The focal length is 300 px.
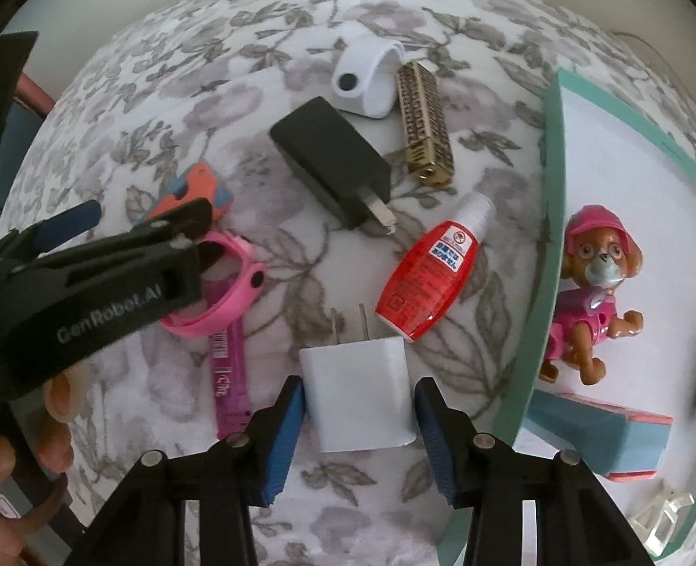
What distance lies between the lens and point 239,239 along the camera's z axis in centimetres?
13.9

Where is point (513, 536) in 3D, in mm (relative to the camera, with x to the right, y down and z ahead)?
(33, 50, 37)

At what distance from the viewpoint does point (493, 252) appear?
5.26 inches

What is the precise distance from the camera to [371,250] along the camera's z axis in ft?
0.47

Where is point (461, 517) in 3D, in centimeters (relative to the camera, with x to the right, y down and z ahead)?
(5.1, 10.6, 9.8)

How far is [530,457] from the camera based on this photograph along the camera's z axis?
6.3 cm

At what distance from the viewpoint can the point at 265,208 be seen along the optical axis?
6.11 inches

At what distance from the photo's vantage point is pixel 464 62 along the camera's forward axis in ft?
0.52

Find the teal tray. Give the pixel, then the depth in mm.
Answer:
[549,195], 123 mm

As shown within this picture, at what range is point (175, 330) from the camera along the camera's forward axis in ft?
0.42

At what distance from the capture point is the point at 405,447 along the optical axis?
12.1 centimetres

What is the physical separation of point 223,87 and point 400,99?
0.14 meters

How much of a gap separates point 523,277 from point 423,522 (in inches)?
5.25

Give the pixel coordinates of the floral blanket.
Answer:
[264,20]

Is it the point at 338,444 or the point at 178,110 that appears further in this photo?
the point at 178,110

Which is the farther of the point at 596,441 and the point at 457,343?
the point at 457,343

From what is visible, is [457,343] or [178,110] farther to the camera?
[178,110]

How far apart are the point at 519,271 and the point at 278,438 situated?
0.418 feet

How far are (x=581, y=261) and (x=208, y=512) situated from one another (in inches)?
5.95
